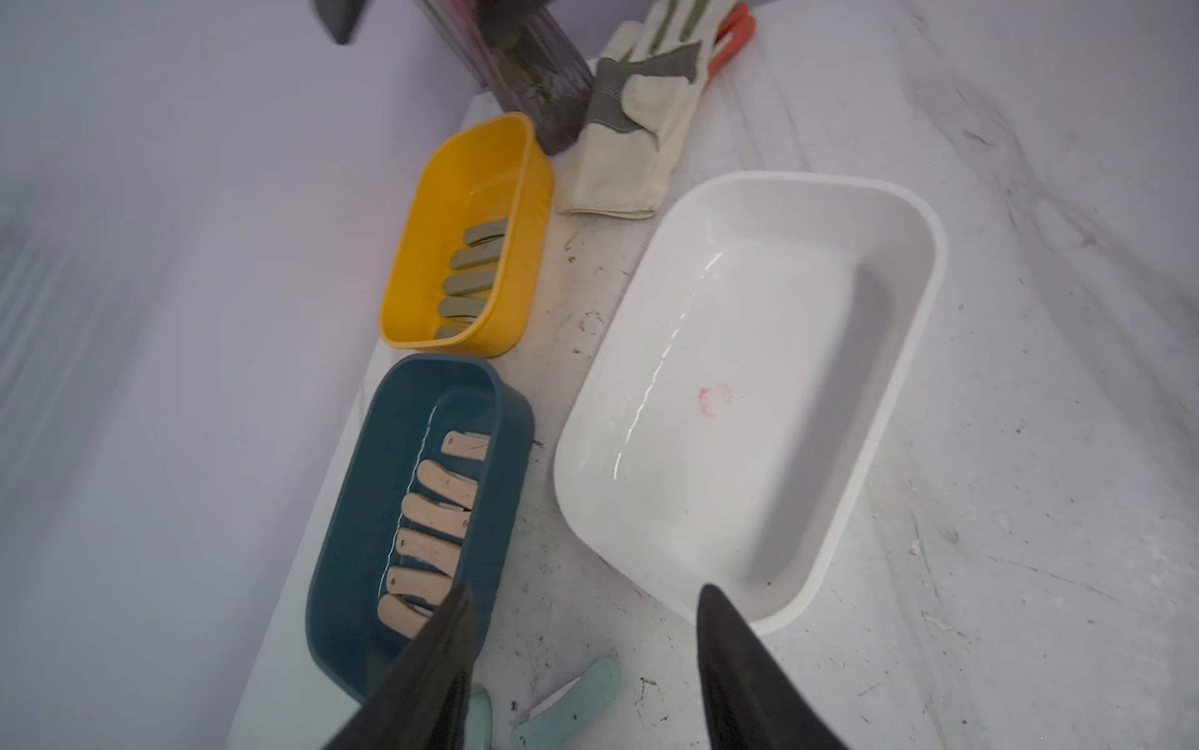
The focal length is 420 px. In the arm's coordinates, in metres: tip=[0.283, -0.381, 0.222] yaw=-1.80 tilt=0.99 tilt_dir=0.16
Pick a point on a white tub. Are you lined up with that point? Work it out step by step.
White tub: pixel (730, 412)
Spot straight below the gripper: (759, 582)
Error right in the picture: about -0.002 m
Error up in the picture: about 0.102 m
Picture right, in the arm's axes = (cos(yaw), sin(yaw)) = (cos(-1.80), sin(-1.80)) = (-0.227, -0.974)
Picture up, in the arm's axes = (-sin(yaw), cos(yaw)) = (0.974, -0.227)
Move = error right * picture right + error up * picture up = -0.002 * (-0.227, -0.974) + 0.102 * (0.974, -0.227) = (0.100, -0.021) m
Goal = tip + move = (0.283, -0.381) + (0.100, -0.021) = (0.383, -0.402) m
Length of the move = sqrt(0.100^2 + (-0.021)^2) = 0.102 m
Lined up (within 0.02 m)? 0.102 >= 0.02, so no
